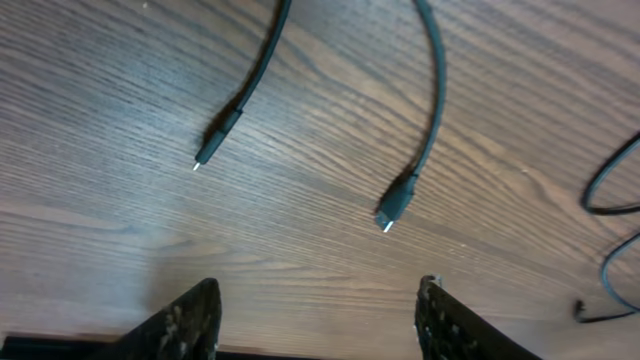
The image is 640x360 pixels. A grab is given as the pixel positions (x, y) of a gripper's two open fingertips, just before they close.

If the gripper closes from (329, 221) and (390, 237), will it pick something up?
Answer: No

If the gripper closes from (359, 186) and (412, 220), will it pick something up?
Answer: Yes

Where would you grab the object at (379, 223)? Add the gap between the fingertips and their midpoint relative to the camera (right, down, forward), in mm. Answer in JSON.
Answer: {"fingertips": [[375, 192], [414, 202]], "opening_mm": 32, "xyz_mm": [49, 11, 214]}

